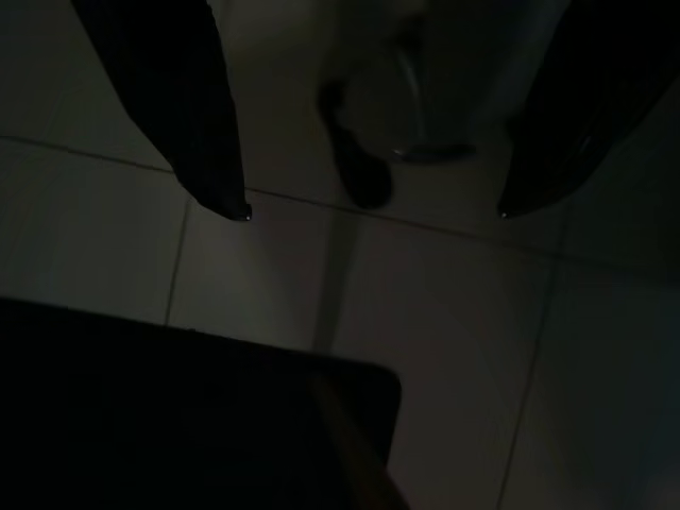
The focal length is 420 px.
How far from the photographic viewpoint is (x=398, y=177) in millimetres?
646

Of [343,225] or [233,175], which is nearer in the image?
[233,175]

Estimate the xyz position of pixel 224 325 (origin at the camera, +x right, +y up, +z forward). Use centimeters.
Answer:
(-17.8, -9.7, 65.1)

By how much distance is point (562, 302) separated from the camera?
68.8cm

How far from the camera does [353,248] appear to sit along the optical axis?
0.653 metres

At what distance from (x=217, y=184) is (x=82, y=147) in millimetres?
656

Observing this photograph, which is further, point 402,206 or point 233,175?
point 402,206

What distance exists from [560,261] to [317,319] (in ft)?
1.319

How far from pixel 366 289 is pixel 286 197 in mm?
187

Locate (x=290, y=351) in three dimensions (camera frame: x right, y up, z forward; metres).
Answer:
(-0.077, -0.137, 0.656)

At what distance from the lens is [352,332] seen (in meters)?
0.664

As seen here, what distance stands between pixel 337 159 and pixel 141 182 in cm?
29.6

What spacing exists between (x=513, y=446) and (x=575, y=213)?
0.403 meters

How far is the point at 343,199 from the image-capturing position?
64.6 centimetres

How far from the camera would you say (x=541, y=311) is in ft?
2.252

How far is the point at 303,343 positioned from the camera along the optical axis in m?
0.659

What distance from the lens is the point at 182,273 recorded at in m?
0.644

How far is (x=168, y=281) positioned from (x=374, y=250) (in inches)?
12.55

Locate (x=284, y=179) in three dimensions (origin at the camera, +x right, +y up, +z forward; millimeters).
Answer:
(-85, 126, 641)

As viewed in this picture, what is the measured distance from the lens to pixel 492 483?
0.717 metres
